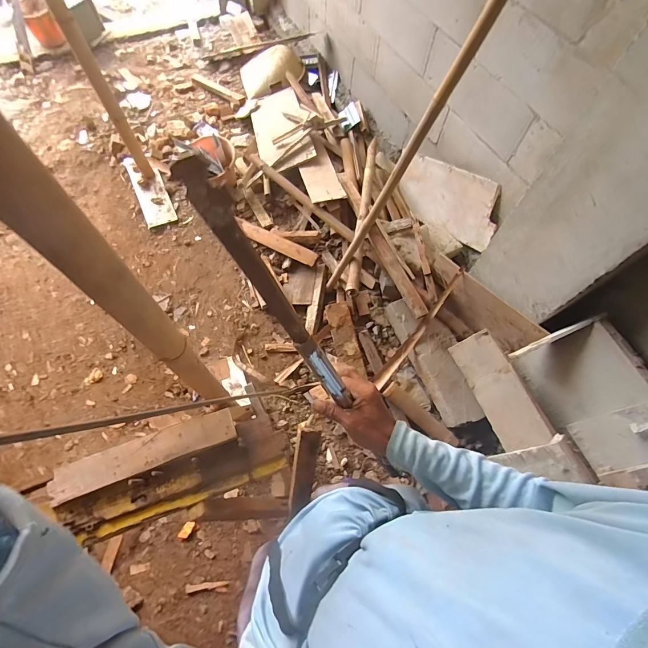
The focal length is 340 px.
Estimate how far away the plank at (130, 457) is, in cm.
63.7
